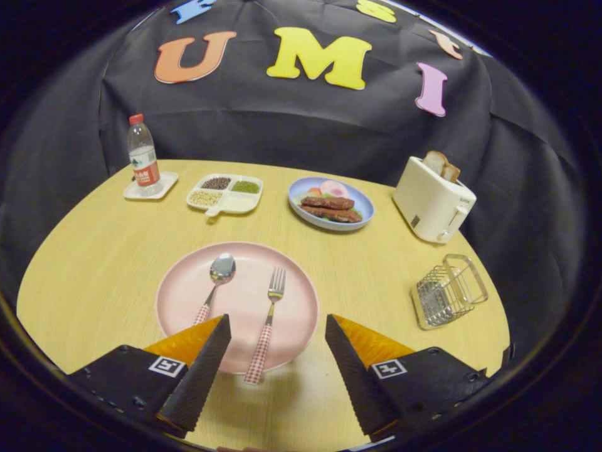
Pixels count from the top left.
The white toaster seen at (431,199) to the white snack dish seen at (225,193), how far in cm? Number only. 46.9
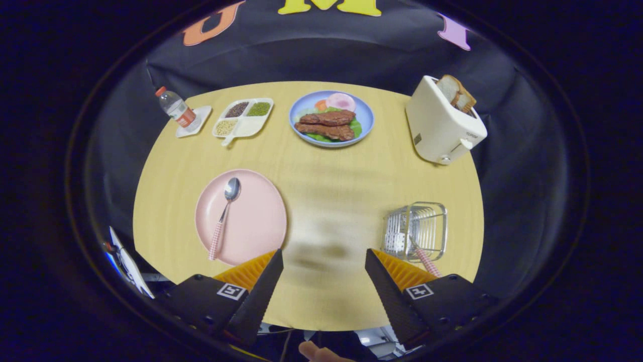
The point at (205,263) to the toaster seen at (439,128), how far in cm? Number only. 60.2
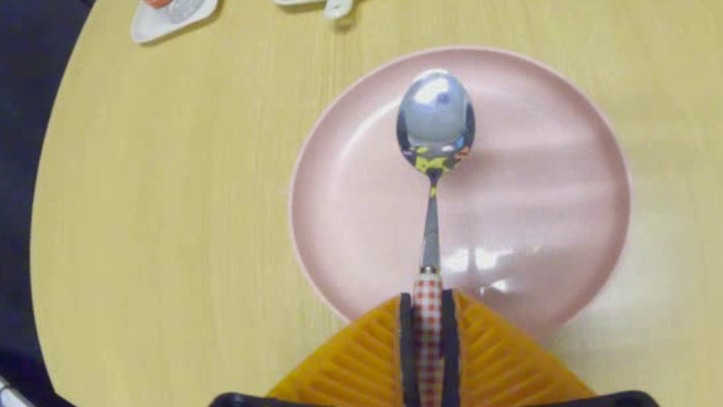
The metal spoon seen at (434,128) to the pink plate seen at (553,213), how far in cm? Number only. 10.6
